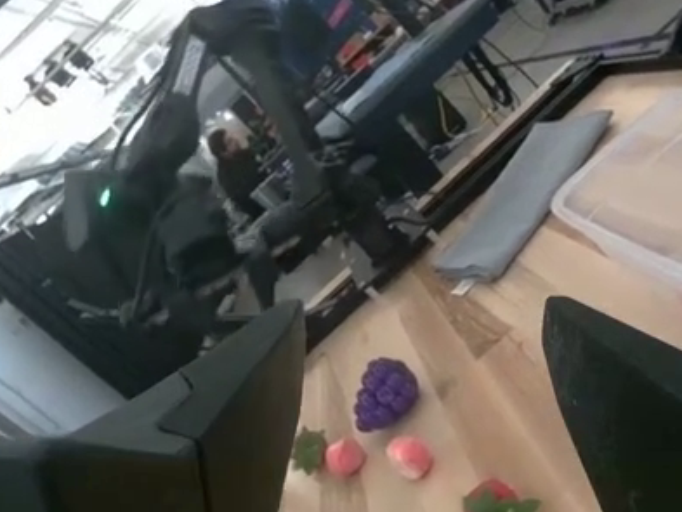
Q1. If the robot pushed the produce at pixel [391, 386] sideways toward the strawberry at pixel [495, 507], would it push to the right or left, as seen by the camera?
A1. Right.

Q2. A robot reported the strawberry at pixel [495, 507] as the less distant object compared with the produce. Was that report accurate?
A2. Yes.

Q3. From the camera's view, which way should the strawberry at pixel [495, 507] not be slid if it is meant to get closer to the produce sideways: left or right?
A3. Right.

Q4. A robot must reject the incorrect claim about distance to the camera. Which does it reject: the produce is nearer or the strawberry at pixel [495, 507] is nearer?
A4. The produce is nearer.

